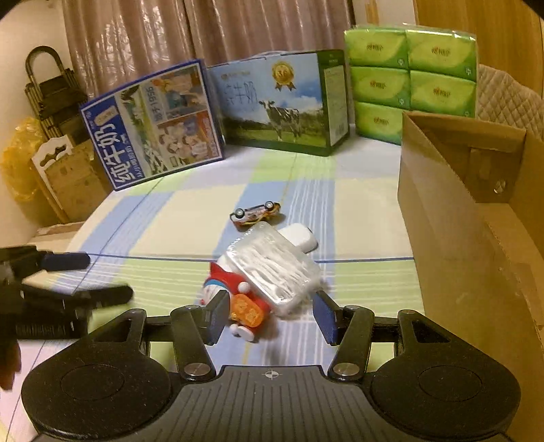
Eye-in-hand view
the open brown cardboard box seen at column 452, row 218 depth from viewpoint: 14 centimeters
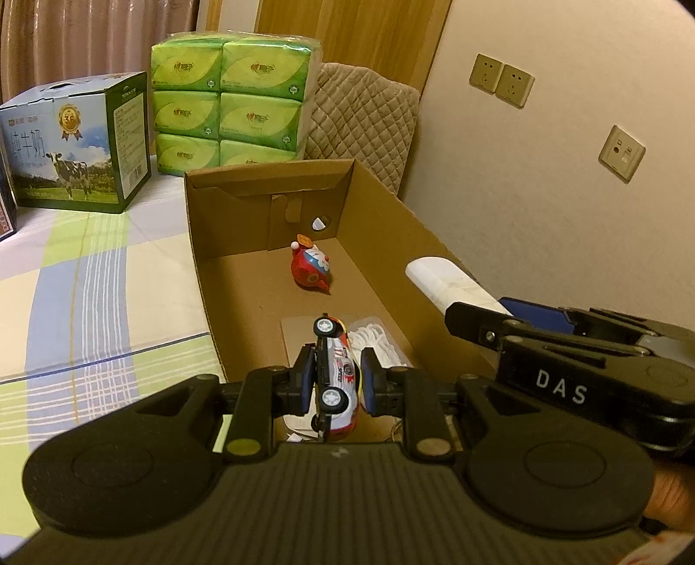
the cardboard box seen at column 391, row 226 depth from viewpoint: 35 centimeters
